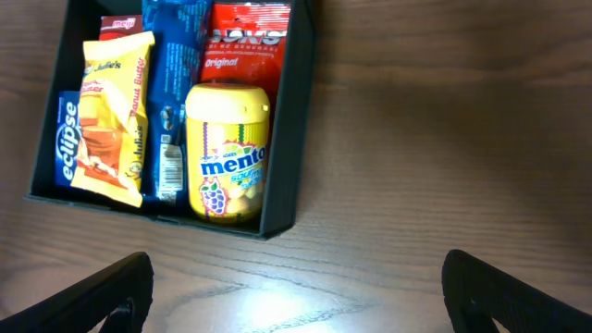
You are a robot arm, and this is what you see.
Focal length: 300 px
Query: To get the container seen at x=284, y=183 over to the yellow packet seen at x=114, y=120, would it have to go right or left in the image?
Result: Left
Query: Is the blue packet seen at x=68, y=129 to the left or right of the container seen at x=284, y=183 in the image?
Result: Left
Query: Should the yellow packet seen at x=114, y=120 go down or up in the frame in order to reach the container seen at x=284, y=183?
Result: Down
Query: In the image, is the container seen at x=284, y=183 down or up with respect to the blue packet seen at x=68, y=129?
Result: Down
